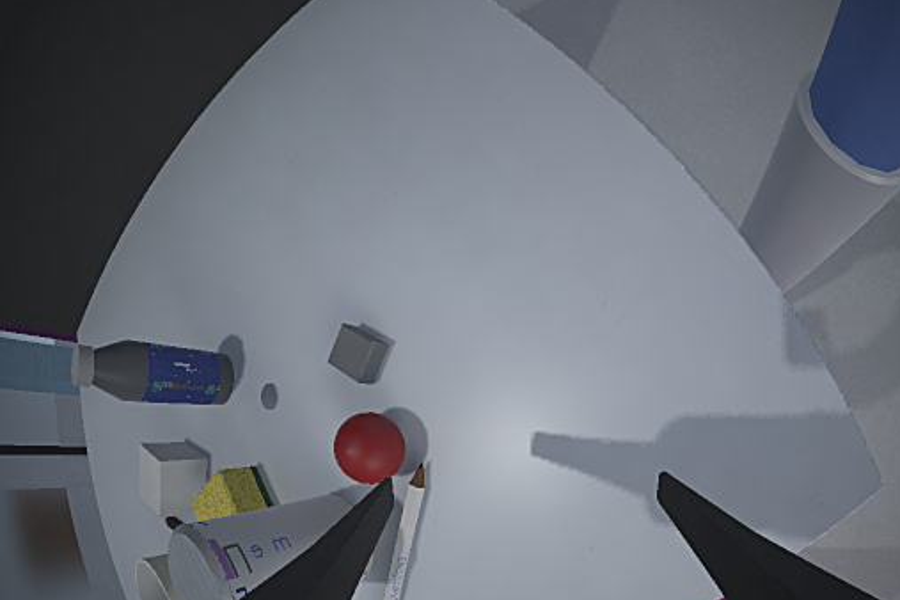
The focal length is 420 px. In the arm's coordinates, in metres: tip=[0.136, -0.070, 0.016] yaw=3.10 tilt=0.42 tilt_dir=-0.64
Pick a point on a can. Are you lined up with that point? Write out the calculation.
Can: pixel (244, 551)
Spot straight below the gripper: (567, 463)
Gap right in the picture: about -0.133 m
Gap up in the picture: about -0.043 m
Picture right, in the arm's axes = (cos(yaw), sin(yaw)) = (cos(3.10), sin(3.10)) = (-0.999, 0.042)
Picture up, in the arm's axes = (-sin(yaw), cos(yaw)) = (-0.042, -0.999)
Move = gap right * picture right + gap up * picture up = -0.133 * (-0.999, 0.042) + (-0.043) * (-0.042, -0.999) = (0.135, 0.037) m
Goal = tip + move = (0.136, -0.070) + (0.135, 0.037) = (0.271, -0.033) m
Length of the move = sqrt(0.135^2 + 0.037^2) = 0.140 m
Lined up (within 0.02 m)? 0.140 >= 0.02, so no
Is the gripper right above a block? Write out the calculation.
Block: pixel (357, 354)
Spot straight below the gripper: (567, 463)
Gap right in the picture: about -0.125 m
Gap up in the picture: about 0.063 m
Picture right, in the arm's axes = (cos(yaw), sin(yaw)) = (cos(3.10), sin(3.10)) = (-0.999, 0.042)
Picture up, in the arm's axes = (-sin(yaw), cos(yaw)) = (-0.042, -0.999)
Move = gap right * picture right + gap up * picture up = -0.125 * (-0.999, 0.042) + 0.063 * (-0.042, -0.999) = (0.122, -0.068) m
Goal = tip + move = (0.136, -0.070) + (0.122, -0.068) = (0.258, -0.138) m
Length of the move = sqrt(0.122^2 + (-0.068)^2) = 0.140 m
Lined up (within 0.02 m)? 0.140 >= 0.02, so no
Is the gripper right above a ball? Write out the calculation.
Ball: pixel (370, 448)
Spot straight below the gripper: (567, 463)
Gap right in the picture: about -0.098 m
Gap up in the picture: about 0.008 m
Picture right, in the arm's axes = (cos(yaw), sin(yaw)) = (cos(3.10), sin(3.10)) = (-0.999, 0.042)
Picture up, in the arm's axes = (-sin(yaw), cos(yaw)) = (-0.042, -0.999)
Move = gap right * picture right + gap up * picture up = -0.098 * (-0.999, 0.042) + 0.008 * (-0.042, -0.999) = (0.098, -0.012) m
Goal = tip + move = (0.136, -0.070) + (0.098, -0.012) = (0.234, -0.082) m
Length of the move = sqrt(0.098^2 + (-0.012)^2) = 0.099 m
Lined up (within 0.02 m)? 0.099 >= 0.02, so no
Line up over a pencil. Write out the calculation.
Pencil: pixel (402, 551)
Spot straight below the gripper: (567, 463)
Gap right in the picture: about -0.099 m
Gap up in the picture: about -0.059 m
Picture right, in the arm's axes = (cos(yaw), sin(yaw)) = (cos(3.10), sin(3.10)) = (-0.999, 0.042)
Picture up, in the arm's axes = (-sin(yaw), cos(yaw)) = (-0.042, -0.999)
Move = gap right * picture right + gap up * picture up = -0.099 * (-0.999, 0.042) + (-0.059) * (-0.042, -0.999) = (0.101, 0.055) m
Goal = tip + move = (0.136, -0.070) + (0.101, 0.055) = (0.237, -0.015) m
Length of the move = sqrt(0.101^2 + 0.055^2) = 0.115 m
Lined up before the move (within 0.02 m)? 0.115 >= 0.02, so no
